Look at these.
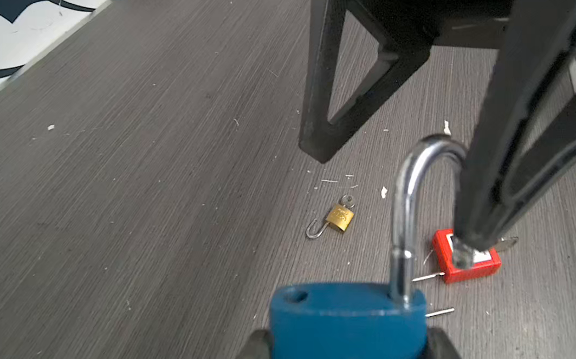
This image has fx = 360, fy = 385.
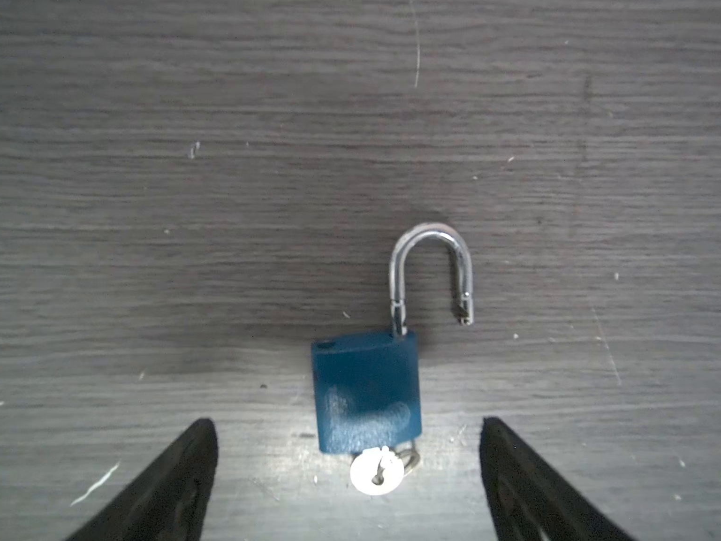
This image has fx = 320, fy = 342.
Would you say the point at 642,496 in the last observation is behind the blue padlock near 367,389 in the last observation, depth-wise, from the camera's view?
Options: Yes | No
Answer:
Yes
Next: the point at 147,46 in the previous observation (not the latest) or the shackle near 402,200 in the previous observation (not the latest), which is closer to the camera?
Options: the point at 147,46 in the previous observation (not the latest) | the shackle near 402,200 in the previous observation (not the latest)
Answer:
the shackle near 402,200 in the previous observation (not the latest)
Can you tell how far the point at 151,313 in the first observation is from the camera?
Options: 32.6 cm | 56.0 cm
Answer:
32.6 cm
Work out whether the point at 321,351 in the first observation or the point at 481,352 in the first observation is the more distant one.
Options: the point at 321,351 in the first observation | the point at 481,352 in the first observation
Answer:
the point at 481,352 in the first observation
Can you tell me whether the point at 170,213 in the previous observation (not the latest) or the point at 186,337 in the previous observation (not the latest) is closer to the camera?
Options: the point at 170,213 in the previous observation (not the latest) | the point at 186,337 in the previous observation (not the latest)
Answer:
the point at 186,337 in the previous observation (not the latest)
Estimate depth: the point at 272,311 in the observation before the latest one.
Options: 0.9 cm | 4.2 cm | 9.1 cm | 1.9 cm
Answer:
9.1 cm
